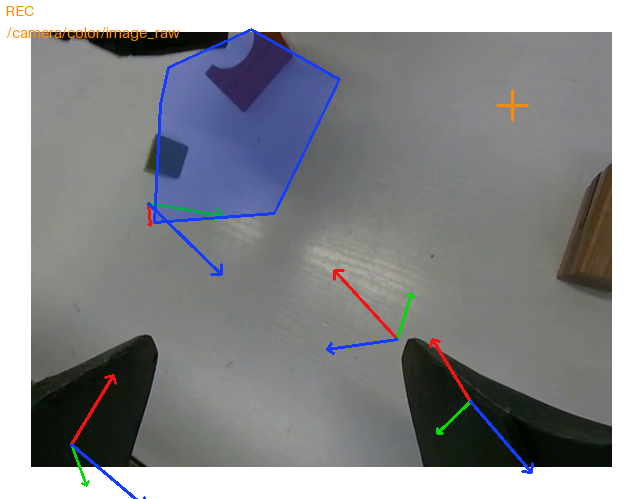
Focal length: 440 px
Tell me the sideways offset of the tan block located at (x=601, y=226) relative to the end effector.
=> right 6.5 inches
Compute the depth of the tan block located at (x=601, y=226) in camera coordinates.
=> 8.8 inches
